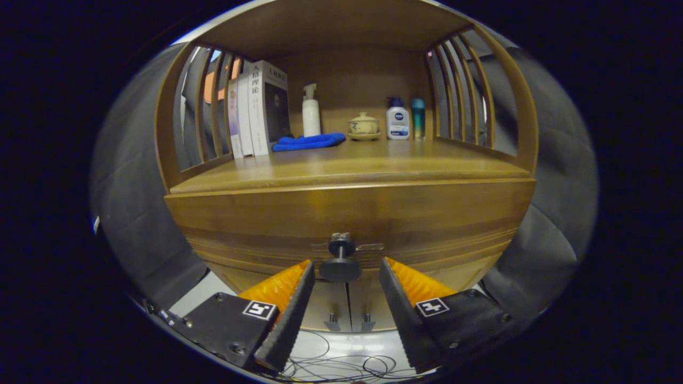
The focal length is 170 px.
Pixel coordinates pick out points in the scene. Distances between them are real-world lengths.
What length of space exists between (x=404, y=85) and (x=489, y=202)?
1.414ft

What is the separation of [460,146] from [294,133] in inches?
17.15

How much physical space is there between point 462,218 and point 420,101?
1.289 ft

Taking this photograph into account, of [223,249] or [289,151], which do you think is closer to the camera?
[223,249]

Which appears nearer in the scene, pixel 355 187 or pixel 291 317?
pixel 291 317

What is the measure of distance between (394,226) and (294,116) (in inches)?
17.50

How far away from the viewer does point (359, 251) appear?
0.525 ft

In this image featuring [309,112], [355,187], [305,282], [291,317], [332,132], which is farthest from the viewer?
[332,132]

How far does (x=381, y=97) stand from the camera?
0.392 m

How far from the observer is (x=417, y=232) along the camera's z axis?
0.151m

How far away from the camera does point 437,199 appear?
0.450 feet

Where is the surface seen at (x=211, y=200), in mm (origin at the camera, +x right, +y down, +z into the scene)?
(-149, 8, 145)

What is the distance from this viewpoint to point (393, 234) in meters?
0.152

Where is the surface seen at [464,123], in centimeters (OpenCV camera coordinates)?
(25.4, -17.6, 27.2)

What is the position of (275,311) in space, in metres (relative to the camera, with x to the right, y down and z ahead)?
(-0.036, 0.069, 0.061)

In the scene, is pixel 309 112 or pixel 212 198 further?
pixel 309 112

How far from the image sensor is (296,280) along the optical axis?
0.106m

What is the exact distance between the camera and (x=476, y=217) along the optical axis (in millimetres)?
145

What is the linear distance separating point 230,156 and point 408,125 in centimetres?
44.5

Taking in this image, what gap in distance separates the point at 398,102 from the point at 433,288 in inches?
18.03

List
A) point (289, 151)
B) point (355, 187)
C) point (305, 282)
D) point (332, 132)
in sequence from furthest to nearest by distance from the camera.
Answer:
point (332, 132) > point (289, 151) > point (355, 187) > point (305, 282)

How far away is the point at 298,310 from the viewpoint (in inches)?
3.02

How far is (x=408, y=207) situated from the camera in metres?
0.140
